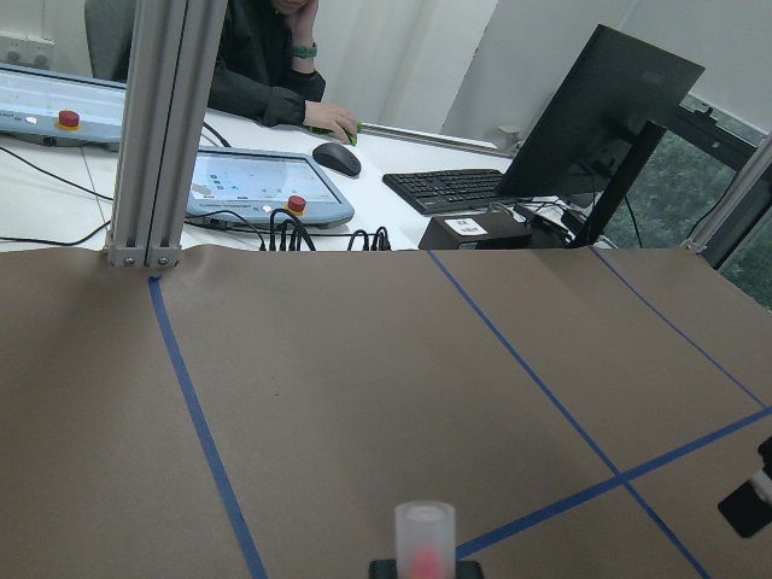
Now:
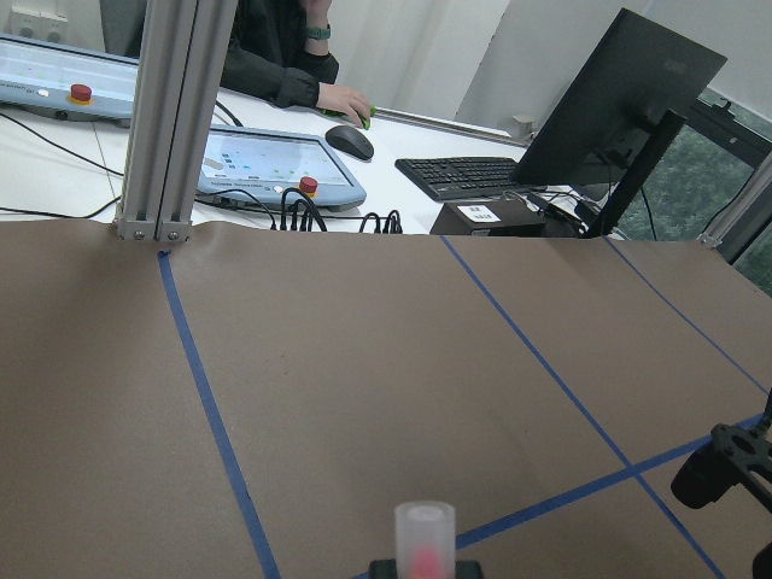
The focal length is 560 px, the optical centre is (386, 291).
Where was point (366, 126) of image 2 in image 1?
[353, 142]
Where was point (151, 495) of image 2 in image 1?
[146, 520]
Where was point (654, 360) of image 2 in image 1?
[641, 367]
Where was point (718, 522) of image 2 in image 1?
[706, 528]
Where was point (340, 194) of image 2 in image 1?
[328, 212]
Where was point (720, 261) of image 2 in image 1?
[705, 266]
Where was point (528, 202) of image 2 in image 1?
[515, 213]
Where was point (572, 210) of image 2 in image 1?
[559, 219]
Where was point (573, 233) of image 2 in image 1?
[560, 243]
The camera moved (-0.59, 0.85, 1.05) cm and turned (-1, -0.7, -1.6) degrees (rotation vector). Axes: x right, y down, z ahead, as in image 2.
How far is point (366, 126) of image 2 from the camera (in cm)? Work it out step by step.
In image 1: (353, 142)
Lens distortion: small
Corrected for the turn = (353, 142) rotated by (1, 0.7, 1.6) degrees = (364, 131)
Parallax in y = 131 - 126 = 5 px, too small to triangulate
Depth by eye ≈ 131.7 cm
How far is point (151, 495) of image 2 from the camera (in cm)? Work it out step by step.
In image 1: (146, 520)
Lens distortion: small
Corrected for the turn = (146, 520) rotated by (1, 0.7, 1.6) degrees = (150, 501)
Parallax in y = 501 - 495 = 6 px, too small to triangulate
Depth by eye ≈ 37.4 cm
